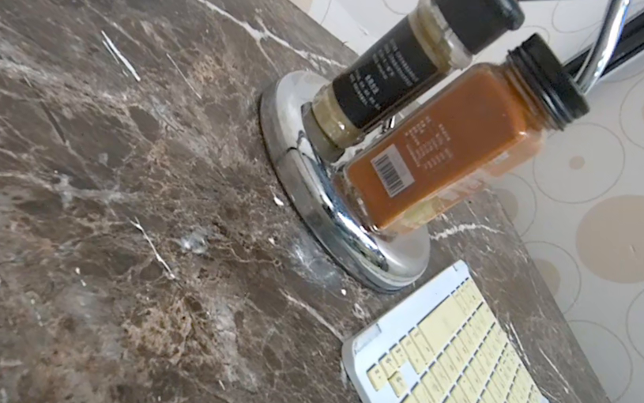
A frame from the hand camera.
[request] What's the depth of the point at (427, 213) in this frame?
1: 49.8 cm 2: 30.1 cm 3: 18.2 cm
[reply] 2
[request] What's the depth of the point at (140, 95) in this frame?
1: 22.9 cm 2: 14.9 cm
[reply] 1
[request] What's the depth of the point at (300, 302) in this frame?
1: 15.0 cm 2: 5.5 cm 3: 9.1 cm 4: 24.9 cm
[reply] 4
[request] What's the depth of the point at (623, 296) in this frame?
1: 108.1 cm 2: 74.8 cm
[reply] 2
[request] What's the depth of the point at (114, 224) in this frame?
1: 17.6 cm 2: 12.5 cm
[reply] 1
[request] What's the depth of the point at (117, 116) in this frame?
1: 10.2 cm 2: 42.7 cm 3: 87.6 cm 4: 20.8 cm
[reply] 4
